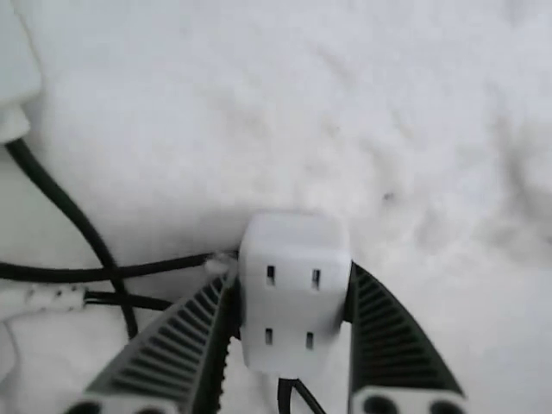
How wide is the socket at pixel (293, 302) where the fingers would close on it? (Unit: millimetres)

Just about 31 millimetres.

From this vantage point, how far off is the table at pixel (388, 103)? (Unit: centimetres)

About 11.9 centimetres.

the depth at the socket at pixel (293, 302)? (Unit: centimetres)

Roughly 11.7 centimetres.

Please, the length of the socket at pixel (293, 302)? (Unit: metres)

0.054 metres, roughly.

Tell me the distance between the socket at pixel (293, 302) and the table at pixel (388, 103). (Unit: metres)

About 0.067 metres, straight-line.

